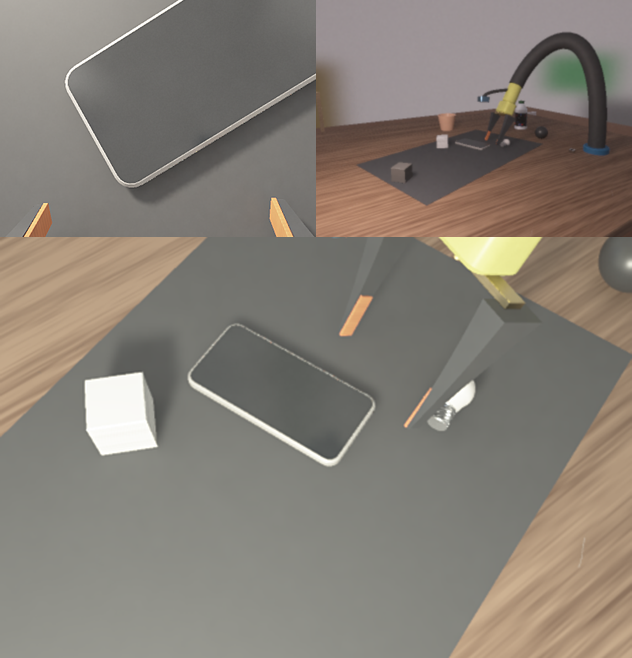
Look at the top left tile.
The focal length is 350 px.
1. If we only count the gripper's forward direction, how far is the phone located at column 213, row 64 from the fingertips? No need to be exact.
3 cm.
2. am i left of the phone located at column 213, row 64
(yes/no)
Yes.
